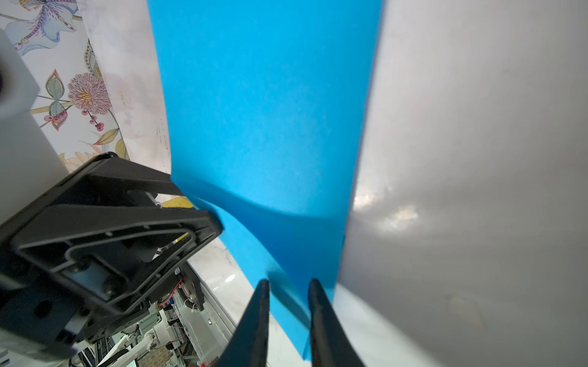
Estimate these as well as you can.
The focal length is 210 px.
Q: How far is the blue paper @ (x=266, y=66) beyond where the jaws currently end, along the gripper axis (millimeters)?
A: 13 millimeters
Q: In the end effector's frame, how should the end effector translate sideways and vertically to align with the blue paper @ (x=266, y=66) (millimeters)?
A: left 5 millimeters, up 87 millimeters
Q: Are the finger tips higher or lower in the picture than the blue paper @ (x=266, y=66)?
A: lower
